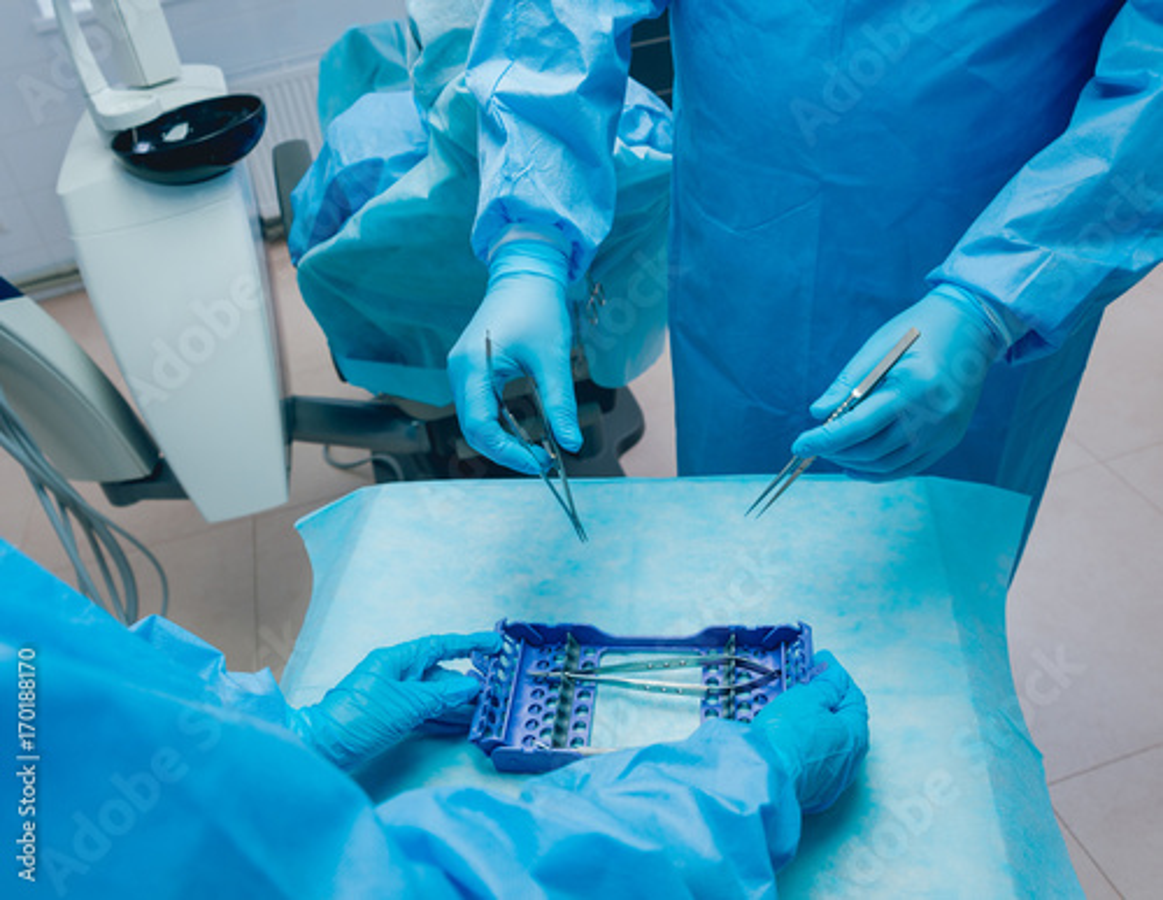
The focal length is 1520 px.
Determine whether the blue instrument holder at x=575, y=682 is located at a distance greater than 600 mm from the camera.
Yes

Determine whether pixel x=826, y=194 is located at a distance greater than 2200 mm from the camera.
No

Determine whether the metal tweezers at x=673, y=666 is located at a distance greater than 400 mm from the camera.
Yes

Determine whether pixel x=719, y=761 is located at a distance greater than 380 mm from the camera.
Yes

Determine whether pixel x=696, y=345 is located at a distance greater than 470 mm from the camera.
Yes

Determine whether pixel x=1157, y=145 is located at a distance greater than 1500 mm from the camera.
No

